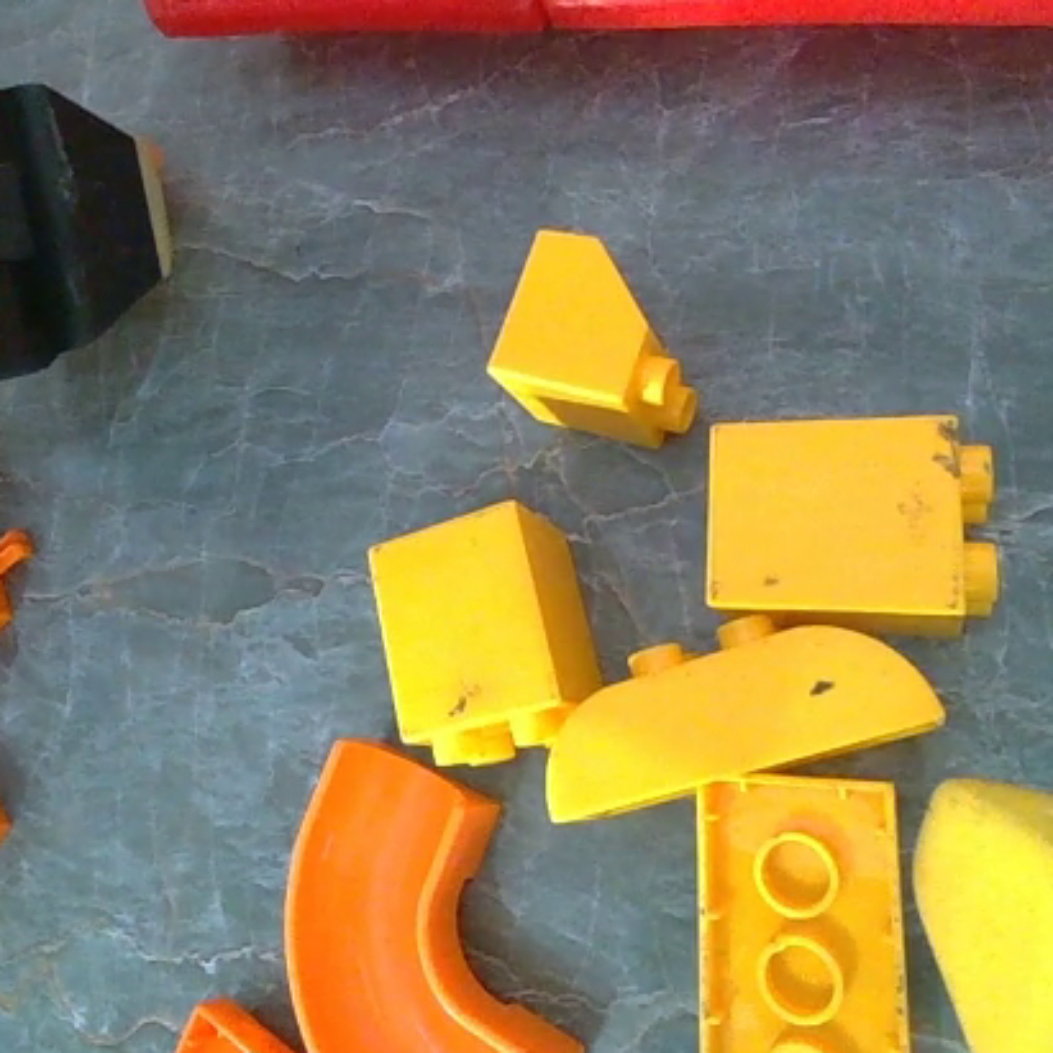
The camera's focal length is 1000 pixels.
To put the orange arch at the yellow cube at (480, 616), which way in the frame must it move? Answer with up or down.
up

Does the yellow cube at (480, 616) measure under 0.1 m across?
yes

